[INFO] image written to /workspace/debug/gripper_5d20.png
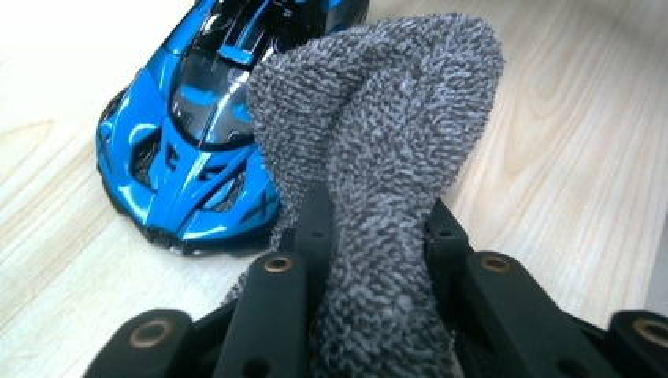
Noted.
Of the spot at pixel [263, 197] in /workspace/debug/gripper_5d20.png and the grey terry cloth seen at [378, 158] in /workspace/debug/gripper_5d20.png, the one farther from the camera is the spot at pixel [263, 197] in /workspace/debug/gripper_5d20.png.
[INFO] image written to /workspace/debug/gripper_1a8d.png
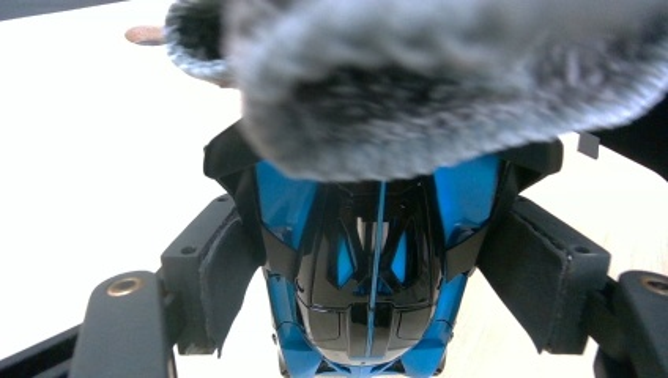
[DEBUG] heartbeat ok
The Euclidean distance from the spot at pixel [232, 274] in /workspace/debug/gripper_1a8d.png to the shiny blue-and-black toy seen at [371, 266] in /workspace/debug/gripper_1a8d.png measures 3.2 cm.
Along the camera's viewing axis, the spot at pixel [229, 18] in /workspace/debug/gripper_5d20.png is 12.4 cm out.
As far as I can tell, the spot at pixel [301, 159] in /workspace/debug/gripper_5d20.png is 9.2 cm from the camera.
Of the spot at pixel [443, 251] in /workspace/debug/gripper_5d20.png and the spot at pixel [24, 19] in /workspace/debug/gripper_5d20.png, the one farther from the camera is the spot at pixel [24, 19] in /workspace/debug/gripper_5d20.png.
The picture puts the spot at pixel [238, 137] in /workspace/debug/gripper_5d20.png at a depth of 11.7 cm.
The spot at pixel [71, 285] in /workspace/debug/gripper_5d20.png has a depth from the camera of 11.6 cm.
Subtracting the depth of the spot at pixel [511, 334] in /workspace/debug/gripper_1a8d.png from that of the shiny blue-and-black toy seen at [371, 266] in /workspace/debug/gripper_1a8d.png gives -12.9 cm.
